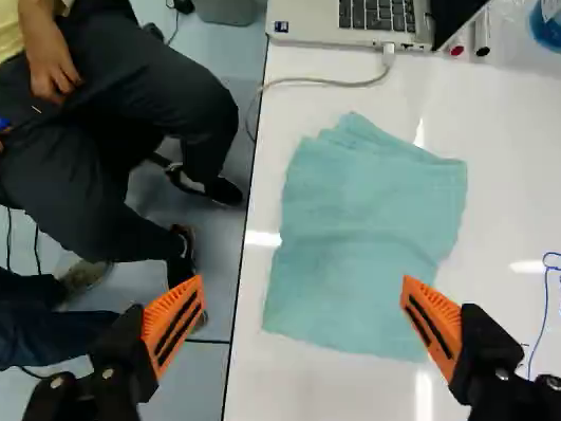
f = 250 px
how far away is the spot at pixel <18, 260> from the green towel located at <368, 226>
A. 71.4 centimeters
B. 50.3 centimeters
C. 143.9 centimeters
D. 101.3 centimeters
C
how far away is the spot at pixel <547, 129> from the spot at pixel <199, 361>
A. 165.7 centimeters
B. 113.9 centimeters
B
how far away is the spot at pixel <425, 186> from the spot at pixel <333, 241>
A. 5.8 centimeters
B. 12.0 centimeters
B
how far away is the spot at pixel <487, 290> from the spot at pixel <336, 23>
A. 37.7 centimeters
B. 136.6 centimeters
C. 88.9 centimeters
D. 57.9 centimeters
A
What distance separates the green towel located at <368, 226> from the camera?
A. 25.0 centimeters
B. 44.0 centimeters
A
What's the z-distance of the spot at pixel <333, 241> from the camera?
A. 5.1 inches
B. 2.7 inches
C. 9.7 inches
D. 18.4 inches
C
